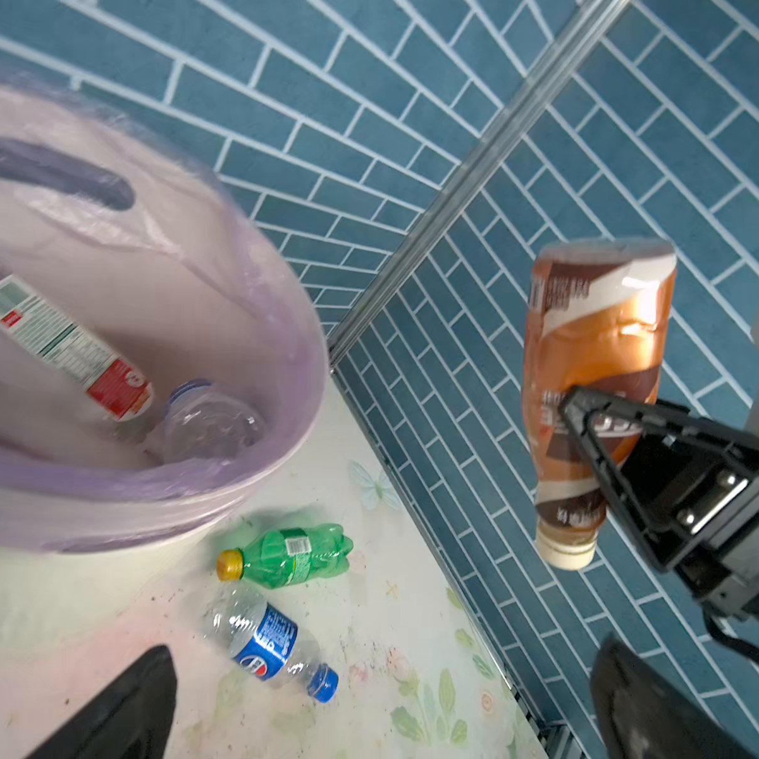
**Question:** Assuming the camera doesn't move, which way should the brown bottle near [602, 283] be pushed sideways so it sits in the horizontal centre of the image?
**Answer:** Left.

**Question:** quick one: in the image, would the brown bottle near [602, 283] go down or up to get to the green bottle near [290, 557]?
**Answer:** Down.

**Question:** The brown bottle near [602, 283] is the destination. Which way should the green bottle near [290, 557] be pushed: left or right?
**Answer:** Right.

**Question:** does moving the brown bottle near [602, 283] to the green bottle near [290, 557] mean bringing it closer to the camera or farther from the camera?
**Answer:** Farther.

